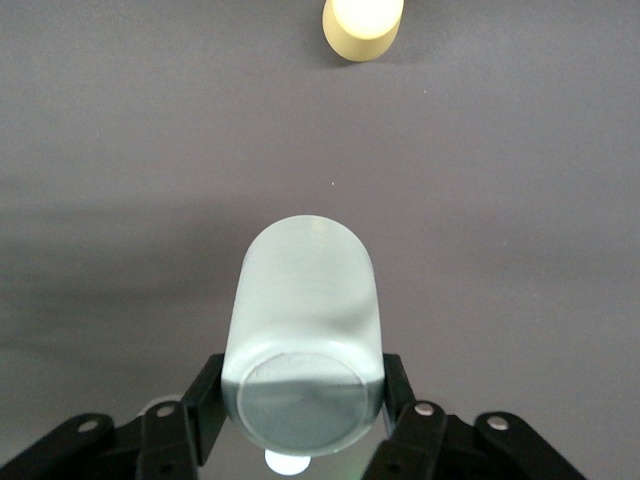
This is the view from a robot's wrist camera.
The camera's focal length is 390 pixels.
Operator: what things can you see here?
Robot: a pale whitish-green cylinder, a yellow rounded object, a small bright white round thing, black gripper fingers and a grey surface.
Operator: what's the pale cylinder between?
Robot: it's between the two black gripper fingers.
Operator: What distance separates point (302, 271) from the camera in cm?
Robot: Approximately 15.7 cm.
Operator: In three-dimensional space, how far apart are the pale green cup @ (305, 336) and point (543, 353) in cm?
Robot: Approximately 51.2 cm.
Operator: Let me know how far beyond the pale green cup @ (305, 336) point (0, 350) sits along the viewing direction. (in cm)
Robot: Approximately 40.5 cm.
Operator: Depth reading at point (608, 465) in cm?
Robot: Approximately 59.0 cm.
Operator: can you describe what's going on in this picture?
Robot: a black gripper has its fingers on either side of a pale, whitish-green cup-like cylinder over a plain grey surface, with a small yellow object near the top edge.
